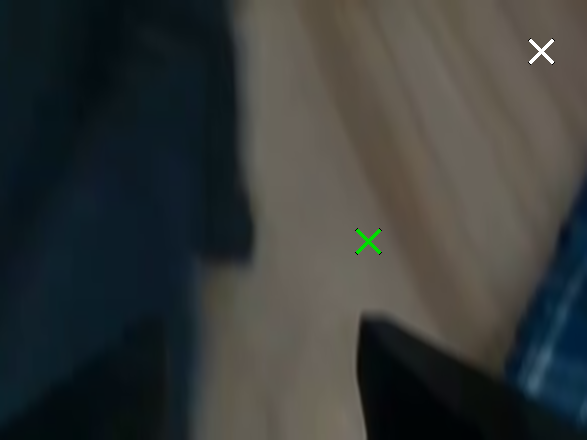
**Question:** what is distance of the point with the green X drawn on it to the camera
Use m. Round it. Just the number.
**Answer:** 0.45

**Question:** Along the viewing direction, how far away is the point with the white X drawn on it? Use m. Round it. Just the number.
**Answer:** 0.50

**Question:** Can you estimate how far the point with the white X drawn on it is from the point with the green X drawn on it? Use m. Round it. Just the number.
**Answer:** 0.19

